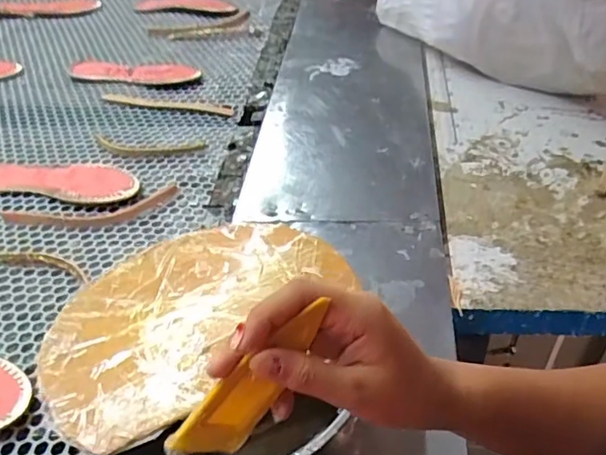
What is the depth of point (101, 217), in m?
0.67
